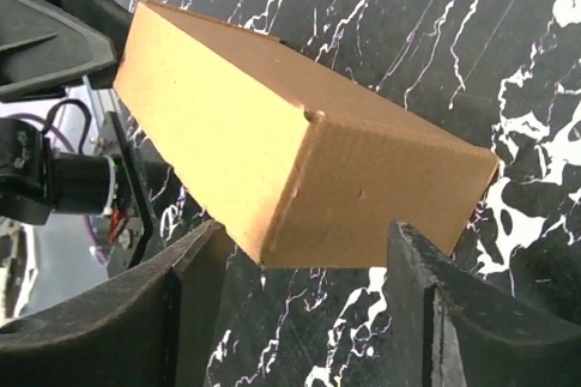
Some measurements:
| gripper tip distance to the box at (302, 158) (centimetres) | 2 |
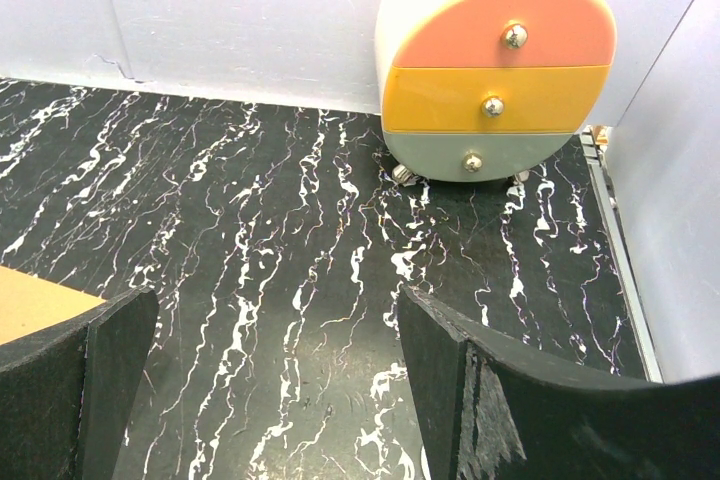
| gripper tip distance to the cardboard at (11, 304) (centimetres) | 40 |
